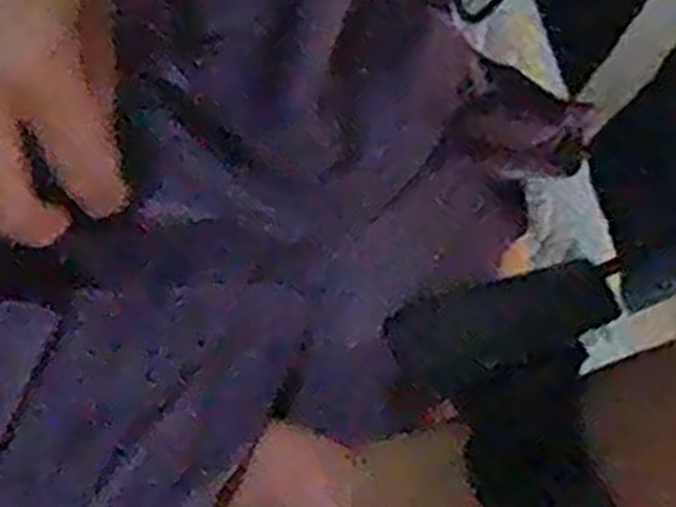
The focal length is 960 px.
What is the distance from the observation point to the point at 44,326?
357 mm

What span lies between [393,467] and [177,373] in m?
0.087

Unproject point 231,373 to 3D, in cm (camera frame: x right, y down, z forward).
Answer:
(-4.1, 4.5, 35.7)

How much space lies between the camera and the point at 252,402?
0.351 m

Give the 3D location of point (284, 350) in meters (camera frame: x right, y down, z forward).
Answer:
(-0.022, 0.037, 0.362)

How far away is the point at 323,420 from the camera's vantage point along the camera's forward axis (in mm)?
346

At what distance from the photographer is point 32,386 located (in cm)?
34.6

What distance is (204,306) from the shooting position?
1.216ft

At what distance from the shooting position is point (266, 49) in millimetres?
440

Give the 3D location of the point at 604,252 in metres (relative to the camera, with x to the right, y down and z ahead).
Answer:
(0.147, 0.000, 0.587)

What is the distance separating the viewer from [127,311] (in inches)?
14.44

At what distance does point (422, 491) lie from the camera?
328 mm

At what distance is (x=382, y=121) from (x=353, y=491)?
0.172 meters

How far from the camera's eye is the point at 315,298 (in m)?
0.377
